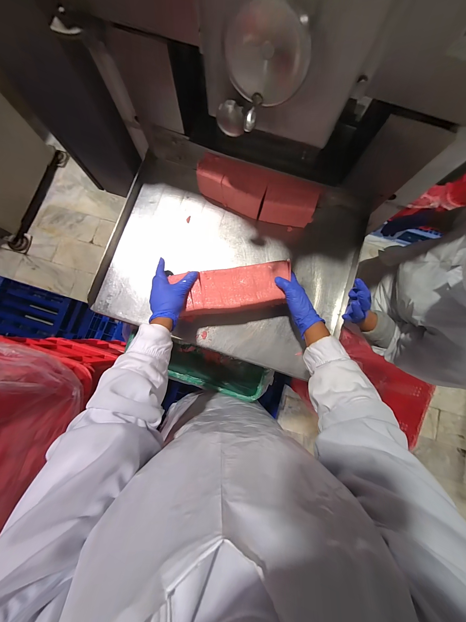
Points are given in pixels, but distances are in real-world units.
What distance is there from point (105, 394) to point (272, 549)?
0.907ft

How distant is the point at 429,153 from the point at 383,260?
0.33 m

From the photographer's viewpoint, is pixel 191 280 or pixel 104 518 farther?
pixel 191 280

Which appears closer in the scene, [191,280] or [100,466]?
[100,466]

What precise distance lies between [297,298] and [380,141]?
1.052 feet

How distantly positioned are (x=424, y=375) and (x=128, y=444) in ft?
2.02

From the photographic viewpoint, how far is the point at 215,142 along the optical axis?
0.52 m

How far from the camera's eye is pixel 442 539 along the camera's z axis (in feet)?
0.61

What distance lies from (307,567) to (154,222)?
2.194 feet

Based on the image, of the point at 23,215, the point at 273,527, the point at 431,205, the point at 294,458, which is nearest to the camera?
the point at 273,527

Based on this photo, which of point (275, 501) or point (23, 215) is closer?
point (275, 501)

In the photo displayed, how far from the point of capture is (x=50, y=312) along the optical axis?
50.18 inches

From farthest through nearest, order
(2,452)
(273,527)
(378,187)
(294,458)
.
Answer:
(378,187) > (2,452) > (294,458) > (273,527)

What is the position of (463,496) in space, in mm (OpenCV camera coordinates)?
(1344, 1084, 1321)

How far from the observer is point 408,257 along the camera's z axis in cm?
62.7

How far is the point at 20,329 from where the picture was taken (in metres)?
1.28

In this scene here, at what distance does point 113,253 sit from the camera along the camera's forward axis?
59.1 centimetres

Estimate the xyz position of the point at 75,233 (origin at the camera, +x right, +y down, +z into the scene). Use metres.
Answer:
(-1.054, -0.514, 1.513)

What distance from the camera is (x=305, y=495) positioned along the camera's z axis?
8.57 inches

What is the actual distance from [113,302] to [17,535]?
465 millimetres

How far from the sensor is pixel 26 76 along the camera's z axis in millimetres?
505

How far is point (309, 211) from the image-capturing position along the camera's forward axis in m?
0.53

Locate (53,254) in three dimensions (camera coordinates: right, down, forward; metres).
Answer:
(-1.170, -0.366, 1.477)
